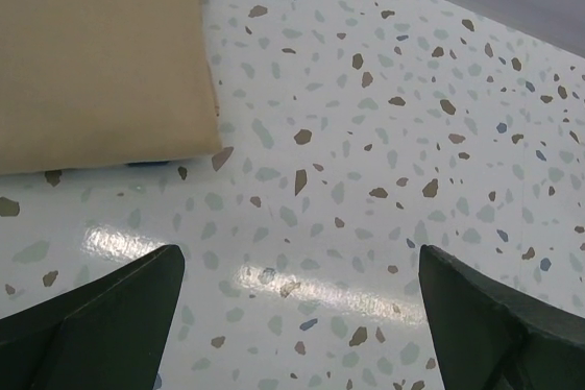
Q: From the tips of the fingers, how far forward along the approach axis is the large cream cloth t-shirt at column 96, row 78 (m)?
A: 0.178
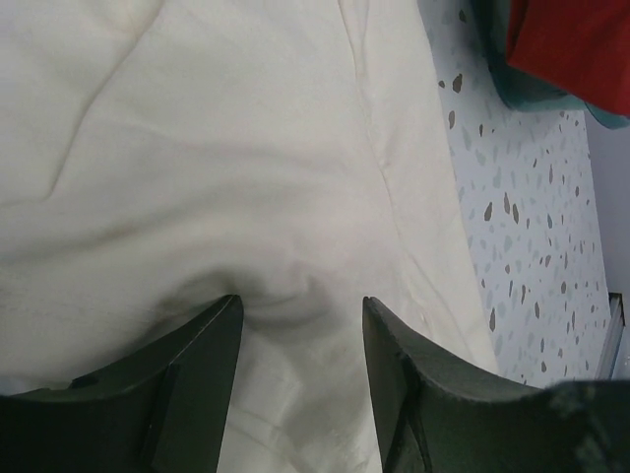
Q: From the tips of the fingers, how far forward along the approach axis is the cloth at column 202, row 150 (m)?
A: 0.037
